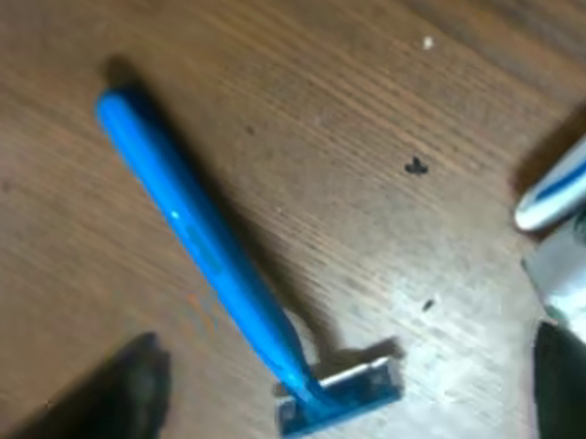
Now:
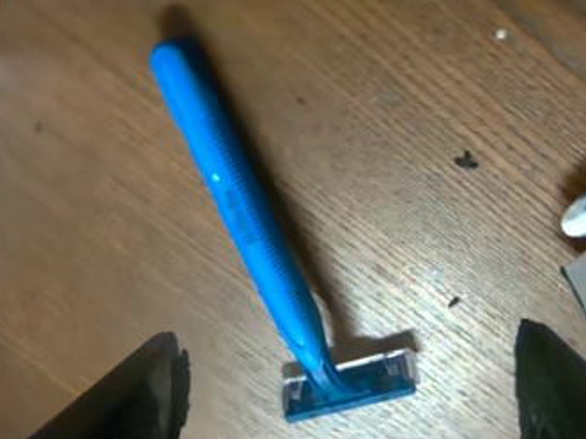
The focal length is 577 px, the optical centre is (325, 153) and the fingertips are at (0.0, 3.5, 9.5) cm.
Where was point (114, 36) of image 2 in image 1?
[61, 91]
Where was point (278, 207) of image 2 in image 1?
[243, 235]
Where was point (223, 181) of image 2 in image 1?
[183, 217]
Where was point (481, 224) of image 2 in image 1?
[441, 226]
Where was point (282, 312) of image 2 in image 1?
[258, 336]
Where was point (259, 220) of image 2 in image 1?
[223, 250]
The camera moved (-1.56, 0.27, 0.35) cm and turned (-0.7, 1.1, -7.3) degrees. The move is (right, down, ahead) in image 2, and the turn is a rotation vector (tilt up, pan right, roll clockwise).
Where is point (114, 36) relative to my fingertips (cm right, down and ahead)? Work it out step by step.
Match in image 1: (61, 91)
Lens distortion: small
Without the rotation = (61, 91) rotated by (0.7, -1.1, 7.3) degrees = (58, 49)
Disparity in x = 58 - 114 = -56 px
Pixels from centre = 58 - 325 = -267 px
Depth = (focal length · move right - pixels from centre · move ahead) / disparity = (577 · (-1.56) - (-267) · 0.35) / (-56) = (-900.12 - (-93.45)) / (-56) = -806.67 / (-56) = 14.4 cm
Right of the camera = (x - centre x) · depth / focal length = (114 - 325) · 14.4 / 577 = -5.3 cm
Down from the camera = (y - centre y) · depth / focal length = (36 - 153) · 14.4 / 577 = -2.9 cm
Offset = (right, down, depth) - fingertips = (-5.3, -2.9, 14.4) - (0.0, 3.5, 9.5) = (-5.3, -6.4, 4.9) cm
Between the fingers? no
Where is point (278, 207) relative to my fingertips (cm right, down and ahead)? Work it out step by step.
Match in image 1: (243, 235)
Lens distortion: small
Without the rotation = (243, 235) rotated by (0.7, -1.1, 7.3) degrees = (222, 216)
Disparity in x = 222 - 278 = -56 px
Pixels from centre = 222 - 325 = -103 px
Depth = (focal length · move right - pixels from centre · move ahead) / disparity = (577 · (-1.56) - (-103) · 0.35) / (-56) = (-900.12 - (-36.05)) / (-56) = -864.07 / (-56) = 15.4 cm
Right of the camera = (x - centre x) · depth / focal length = (278 - 325) · 15.4 / 577 = -1.3 cm
Down from the camera = (y - centre y) · depth / focal length = (207 - 153) · 15.4 / 577 = 1.4 cm
Offset = (right, down, depth) - fingertips = (-1.3, 1.4, 15.4) - (0.0, 3.5, 9.5) = (-1.3, -2.1, 5.9) cm
Between the fingers? no
